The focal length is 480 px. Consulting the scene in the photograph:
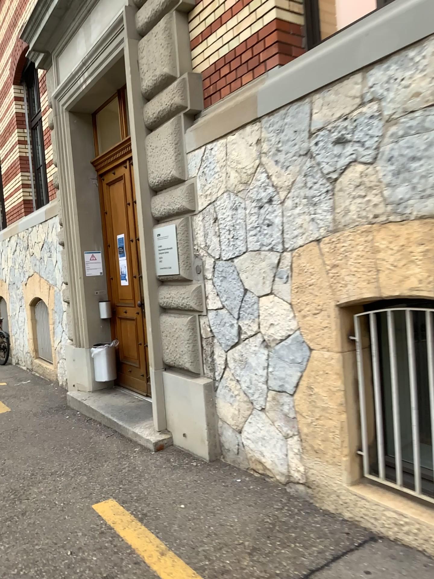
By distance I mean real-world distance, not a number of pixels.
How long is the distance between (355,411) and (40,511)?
2.14 m

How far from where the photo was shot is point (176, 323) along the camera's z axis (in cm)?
400

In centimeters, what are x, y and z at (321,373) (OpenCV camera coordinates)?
(59, 51, 273)

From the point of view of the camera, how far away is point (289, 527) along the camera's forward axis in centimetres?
262

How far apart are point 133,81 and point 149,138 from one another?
54cm

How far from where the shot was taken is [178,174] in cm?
381

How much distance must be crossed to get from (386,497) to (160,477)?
5.46 feet

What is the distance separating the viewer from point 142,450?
13.5 ft

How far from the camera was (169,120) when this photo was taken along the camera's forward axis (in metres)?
3.86

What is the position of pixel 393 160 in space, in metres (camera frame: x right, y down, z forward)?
(0.82, -0.57, 2.23)

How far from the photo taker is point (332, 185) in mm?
2553

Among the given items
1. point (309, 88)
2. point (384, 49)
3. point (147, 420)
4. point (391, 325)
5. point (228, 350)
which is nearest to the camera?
point (384, 49)

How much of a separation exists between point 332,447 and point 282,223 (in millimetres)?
1320

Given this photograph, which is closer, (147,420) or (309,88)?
(309,88)

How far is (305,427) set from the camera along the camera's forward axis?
2881 millimetres

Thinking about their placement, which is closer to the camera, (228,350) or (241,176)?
(241,176)

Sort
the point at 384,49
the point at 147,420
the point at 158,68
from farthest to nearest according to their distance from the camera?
the point at 147,420 > the point at 158,68 > the point at 384,49

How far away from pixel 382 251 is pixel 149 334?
2.42m

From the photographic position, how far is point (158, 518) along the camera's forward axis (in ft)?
9.48

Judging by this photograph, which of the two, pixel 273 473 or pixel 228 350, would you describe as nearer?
pixel 273 473

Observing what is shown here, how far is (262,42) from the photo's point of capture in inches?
124

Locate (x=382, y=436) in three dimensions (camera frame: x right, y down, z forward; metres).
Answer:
(0.94, 0.87, 2.74)

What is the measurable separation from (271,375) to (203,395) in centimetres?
82
